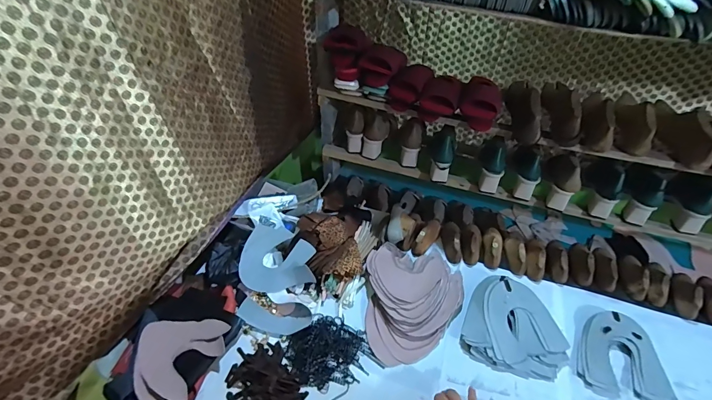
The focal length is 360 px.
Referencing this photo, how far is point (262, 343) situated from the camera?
0.768 meters

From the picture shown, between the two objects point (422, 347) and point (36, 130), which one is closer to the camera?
point (36, 130)

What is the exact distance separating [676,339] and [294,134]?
3.957 ft

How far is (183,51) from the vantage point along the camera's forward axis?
703 millimetres

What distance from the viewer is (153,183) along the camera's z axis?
70.0 cm

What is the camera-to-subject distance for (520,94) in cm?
88.8

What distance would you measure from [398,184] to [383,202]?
0.184 meters

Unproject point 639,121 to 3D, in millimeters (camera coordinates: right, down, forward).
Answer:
(621, -172, 788)

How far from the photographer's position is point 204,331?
777mm

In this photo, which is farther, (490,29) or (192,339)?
(490,29)

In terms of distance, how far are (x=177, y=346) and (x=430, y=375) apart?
0.516 metres

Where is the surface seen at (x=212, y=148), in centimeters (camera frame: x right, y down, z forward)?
(-33.5, -12.0, 84.3)

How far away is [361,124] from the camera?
3.500 ft

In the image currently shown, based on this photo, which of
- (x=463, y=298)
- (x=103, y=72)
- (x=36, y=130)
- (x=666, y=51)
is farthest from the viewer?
(x=666, y=51)

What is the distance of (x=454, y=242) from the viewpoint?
93.4 centimetres

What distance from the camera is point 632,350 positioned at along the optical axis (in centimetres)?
75.2

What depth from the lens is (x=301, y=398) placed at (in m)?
0.689

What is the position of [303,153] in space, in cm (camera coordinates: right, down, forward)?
(-21.7, -19.1, 149.3)

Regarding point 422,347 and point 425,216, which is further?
point 425,216

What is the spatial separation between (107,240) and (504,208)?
1.172m

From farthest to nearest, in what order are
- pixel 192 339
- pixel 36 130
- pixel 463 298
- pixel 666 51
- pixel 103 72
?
1. pixel 666 51
2. pixel 463 298
3. pixel 192 339
4. pixel 103 72
5. pixel 36 130

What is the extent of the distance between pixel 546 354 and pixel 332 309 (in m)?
0.464

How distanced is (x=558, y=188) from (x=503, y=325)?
38.7cm
